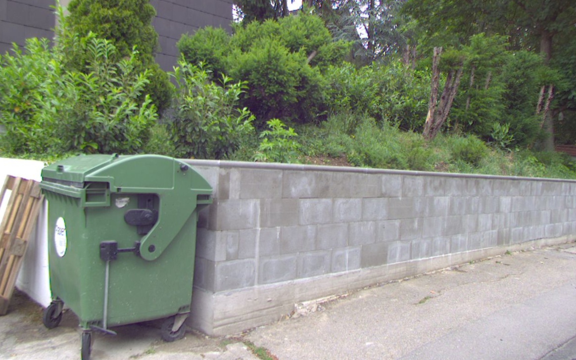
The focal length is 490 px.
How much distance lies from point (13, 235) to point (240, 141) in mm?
2736

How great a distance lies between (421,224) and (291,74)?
2623 mm

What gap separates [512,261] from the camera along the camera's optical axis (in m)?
7.39

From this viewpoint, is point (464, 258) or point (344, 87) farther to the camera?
point (344, 87)

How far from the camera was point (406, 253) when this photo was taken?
6014mm

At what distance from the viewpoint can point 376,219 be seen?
557 cm

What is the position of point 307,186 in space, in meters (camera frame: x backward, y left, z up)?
(-4.76, -0.18, -0.06)

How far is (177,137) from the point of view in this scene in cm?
580

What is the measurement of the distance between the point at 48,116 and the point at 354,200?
3.17 metres

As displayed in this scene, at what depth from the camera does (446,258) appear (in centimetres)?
668

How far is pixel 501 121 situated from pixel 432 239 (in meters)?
9.01

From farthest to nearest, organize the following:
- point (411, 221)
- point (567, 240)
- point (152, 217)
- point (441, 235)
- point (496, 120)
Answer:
point (496, 120)
point (567, 240)
point (441, 235)
point (411, 221)
point (152, 217)

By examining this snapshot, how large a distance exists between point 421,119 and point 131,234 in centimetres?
1019

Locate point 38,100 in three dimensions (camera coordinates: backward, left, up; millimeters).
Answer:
(-4450, 2333, 720)

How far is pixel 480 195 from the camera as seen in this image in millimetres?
7308

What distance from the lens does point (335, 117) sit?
27.9 feet

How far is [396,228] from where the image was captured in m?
5.85

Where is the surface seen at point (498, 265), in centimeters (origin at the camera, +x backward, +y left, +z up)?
(-696, -288, -114)

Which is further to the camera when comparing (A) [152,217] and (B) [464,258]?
(B) [464,258]

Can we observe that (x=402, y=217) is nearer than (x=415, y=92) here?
Yes

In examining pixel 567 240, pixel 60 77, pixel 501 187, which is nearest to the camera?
pixel 60 77

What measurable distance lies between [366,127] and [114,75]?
527 cm

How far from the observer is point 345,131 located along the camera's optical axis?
28.7ft
